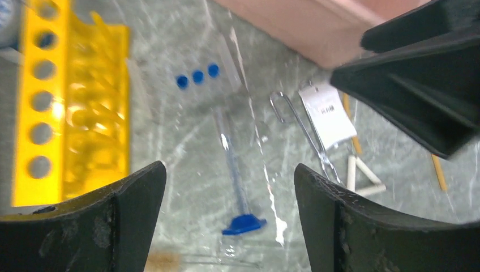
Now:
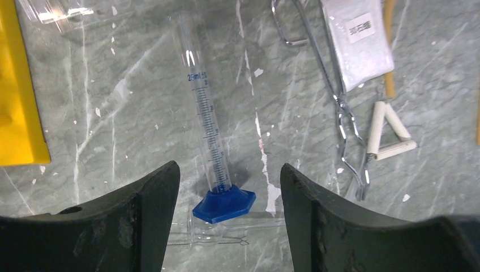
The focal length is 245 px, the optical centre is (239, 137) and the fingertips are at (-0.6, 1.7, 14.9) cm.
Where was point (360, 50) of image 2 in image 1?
[330, 122]
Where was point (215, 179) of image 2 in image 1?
[238, 212]
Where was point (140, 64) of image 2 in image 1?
[191, 135]
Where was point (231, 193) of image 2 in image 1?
[248, 217]
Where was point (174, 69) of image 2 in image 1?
[212, 137]
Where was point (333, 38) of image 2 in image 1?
[310, 115]
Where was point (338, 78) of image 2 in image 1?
[318, 141]
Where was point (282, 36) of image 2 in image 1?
[278, 116]
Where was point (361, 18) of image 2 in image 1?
[327, 103]
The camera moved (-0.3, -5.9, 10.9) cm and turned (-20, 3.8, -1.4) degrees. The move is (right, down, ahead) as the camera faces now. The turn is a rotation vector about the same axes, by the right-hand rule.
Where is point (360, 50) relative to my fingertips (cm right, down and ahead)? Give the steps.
Match in image 1: (330, 122)
Lens distortion: small
With the camera's turn undone = (330, 122) rotated by (20, -3.8, 1.4) degrees = (320, 34)
Shift in x = 320 - 360 = -40 px
Pixels from centre = 320 - 239 = 81 px
Depth = (focal length × move right - pixels from centre × move ahead) / shift = (245 × (-0.3) - 81 × 10.9) / (-40) = (-73.5 - 882.9) / (-40) = -956.4 / (-40) = 23.9 cm
Right of the camera ≈ 12.0 cm
Down from the camera ≈ -8.6 cm
Offset = (right, down, depth) - fingertips = (12.0, -8.6, 23.9) - (-0.6, 1.7, 14.9) = (12.6, -10.3, 9.0) cm
Between the fingers? no
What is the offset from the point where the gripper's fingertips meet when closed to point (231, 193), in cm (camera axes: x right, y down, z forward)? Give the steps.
Match in image 1: (248, 217)
Lens distortion: small
With the camera's turn undone = (248, 217) rotated by (20, -3.8, 1.4) degrees = (231, 129)
Shift in y = 129 - 193 = -64 px
Pixels from centre = 129 - 137 = -8 px
Depth = (focal length × move down - pixels from centre × move ahead) / shift = (245 × (-5.9) - (-8) × 10.9) / (-64) = (-1445.5 - (-87.2)) / (-64) = -1358.3 / (-64) = 21.2 cm
Right of the camera = (x - centre x) × depth / focal length = (231 - 239) × 21.2 / 245 = -0.7 cm
Down from the camera = (y - centre y) × depth / focal length = (193 - 137) × 21.2 / 245 = 4.8 cm
Offset = (right, down, depth) - fingertips = (-0.7, 4.8, 21.2) - (-0.6, 1.7, 14.9) = (-0.1, 3.1, 6.3) cm
Between the fingers? no
